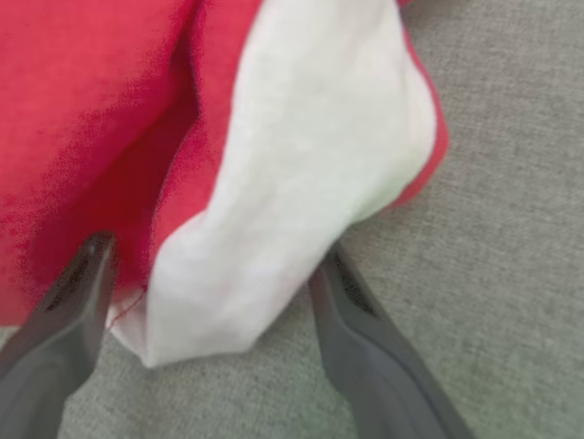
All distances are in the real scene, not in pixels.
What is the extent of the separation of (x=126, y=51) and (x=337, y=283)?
5.5cm

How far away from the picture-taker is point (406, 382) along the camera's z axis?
0.073 m

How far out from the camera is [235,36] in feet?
0.243

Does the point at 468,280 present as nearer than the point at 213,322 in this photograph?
No

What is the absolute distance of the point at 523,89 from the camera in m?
0.133

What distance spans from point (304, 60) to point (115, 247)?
0.054m

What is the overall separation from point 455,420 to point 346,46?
5.7 centimetres

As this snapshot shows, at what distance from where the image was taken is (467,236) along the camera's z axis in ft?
0.382

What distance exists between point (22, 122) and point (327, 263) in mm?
61

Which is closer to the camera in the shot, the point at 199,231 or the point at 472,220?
the point at 199,231

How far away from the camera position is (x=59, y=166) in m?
0.079

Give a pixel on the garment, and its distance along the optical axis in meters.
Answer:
[12, 70], 0.078 meters

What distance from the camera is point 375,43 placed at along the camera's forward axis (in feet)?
0.271

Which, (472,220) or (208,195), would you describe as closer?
(208,195)

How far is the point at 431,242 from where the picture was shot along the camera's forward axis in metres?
0.117

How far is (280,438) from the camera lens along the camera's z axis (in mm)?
103

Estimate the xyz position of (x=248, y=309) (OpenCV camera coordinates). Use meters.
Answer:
(-0.008, 0.016, 0.089)

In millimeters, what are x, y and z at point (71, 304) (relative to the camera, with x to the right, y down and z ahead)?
(-38, 15, 80)
